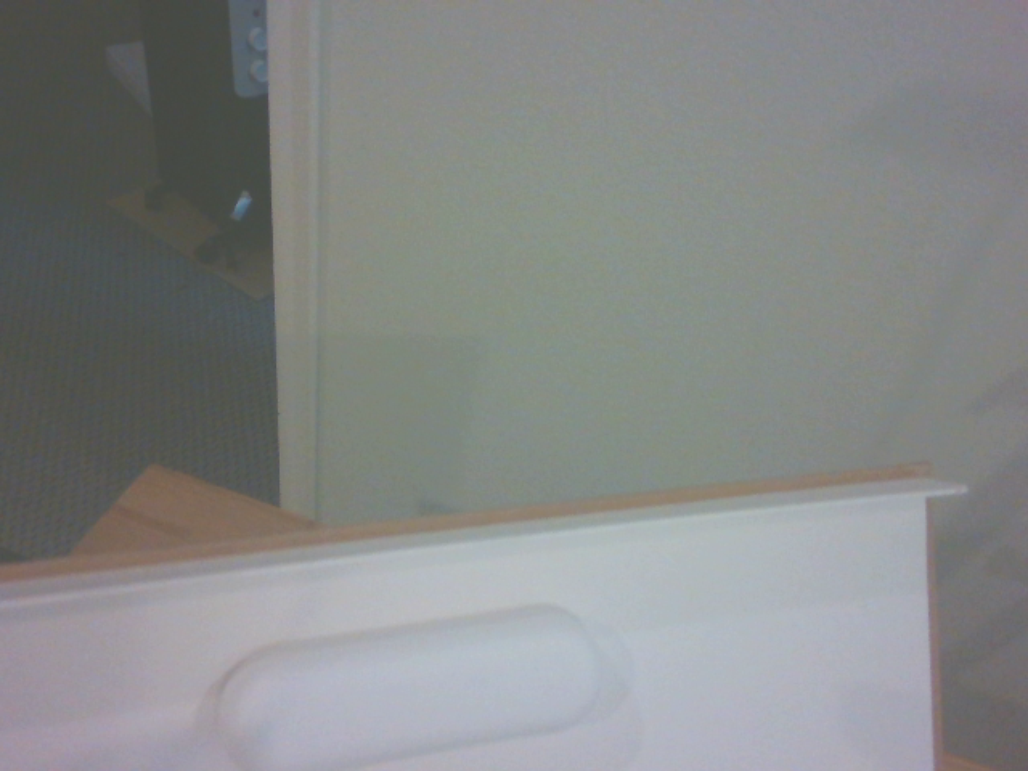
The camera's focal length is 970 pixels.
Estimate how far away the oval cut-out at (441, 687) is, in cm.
32.7
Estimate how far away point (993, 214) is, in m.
0.642
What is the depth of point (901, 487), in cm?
36.8
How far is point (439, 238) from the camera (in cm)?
82.4
